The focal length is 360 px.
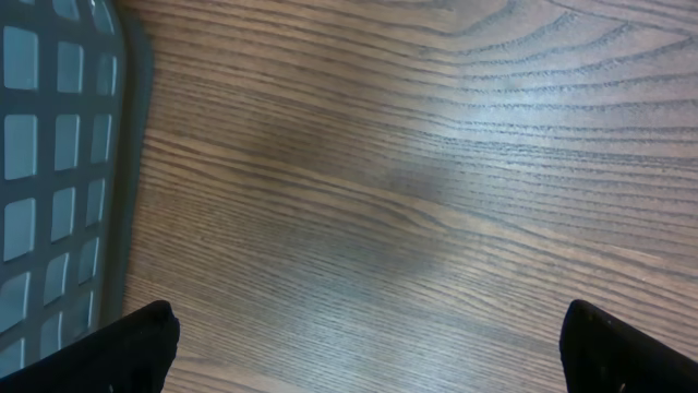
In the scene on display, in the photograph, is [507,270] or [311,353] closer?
[507,270]

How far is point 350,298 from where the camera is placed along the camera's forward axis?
244mm

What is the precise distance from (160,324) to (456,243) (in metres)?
0.18

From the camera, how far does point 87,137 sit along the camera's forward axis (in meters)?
0.18

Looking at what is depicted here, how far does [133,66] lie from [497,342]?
11.46 inches

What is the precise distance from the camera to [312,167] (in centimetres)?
22.9

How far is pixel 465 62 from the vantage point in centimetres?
20.4

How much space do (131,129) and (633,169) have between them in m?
0.31

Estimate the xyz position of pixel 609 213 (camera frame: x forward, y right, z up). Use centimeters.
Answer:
(20.9, 15.5, -0.9)

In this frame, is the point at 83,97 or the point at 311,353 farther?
the point at 311,353

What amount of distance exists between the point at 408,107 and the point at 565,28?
9.5 cm

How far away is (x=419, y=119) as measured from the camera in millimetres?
214

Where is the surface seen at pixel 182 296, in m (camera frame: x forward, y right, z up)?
(0.263, -0.125, -0.074)

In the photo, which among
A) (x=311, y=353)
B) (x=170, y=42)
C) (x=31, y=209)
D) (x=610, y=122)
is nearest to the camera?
(x=31, y=209)

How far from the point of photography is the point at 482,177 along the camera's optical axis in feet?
0.71

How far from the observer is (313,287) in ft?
0.81

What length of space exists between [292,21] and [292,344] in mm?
218

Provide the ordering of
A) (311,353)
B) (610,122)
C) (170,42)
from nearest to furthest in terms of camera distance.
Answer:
(610,122), (170,42), (311,353)

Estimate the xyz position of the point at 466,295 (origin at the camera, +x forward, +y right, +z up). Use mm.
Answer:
(232, 76, -64)

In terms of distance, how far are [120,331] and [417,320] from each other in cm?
19.8

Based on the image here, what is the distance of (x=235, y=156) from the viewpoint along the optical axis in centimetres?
23.5

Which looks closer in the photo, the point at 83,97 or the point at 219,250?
the point at 83,97

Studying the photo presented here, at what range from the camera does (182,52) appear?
0.23 metres
